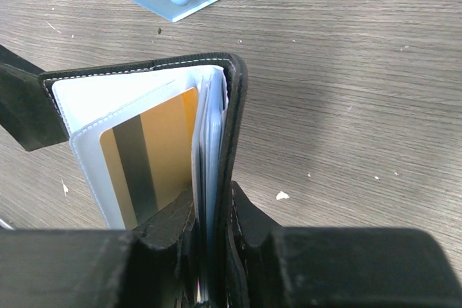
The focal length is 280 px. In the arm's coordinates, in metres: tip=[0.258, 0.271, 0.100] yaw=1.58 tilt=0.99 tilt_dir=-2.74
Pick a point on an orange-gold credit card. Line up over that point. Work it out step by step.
Orange-gold credit card: at (151, 154)
Going straight down, the gripper lands at: (268, 176)
Offset right in the picture ≈ -0.007 m
Offset up in the picture ≈ 0.017 m
Picture right, in the arm's axes = (cos(yaw), sin(yaw)) = (cos(1.58), sin(1.58)) = (-0.009, 1.000)
Picture up, in the arm's axes = (-sin(yaw), cos(yaw)) = (-1.000, -0.009)
Move = offset right × picture right + offset up × picture up = -0.007 × (-0.009, 1.000) + 0.017 × (-1.000, -0.009) = (-0.017, -0.007) m
Target = tip + move = (0.258, 0.271) + (-0.017, -0.007) = (0.241, 0.264) m
Length of the move = √((-0.017)² + (-0.007)²) = 0.018 m
Lined up to begin with (within 0.02 m)? 0.018 < 0.02, so yes
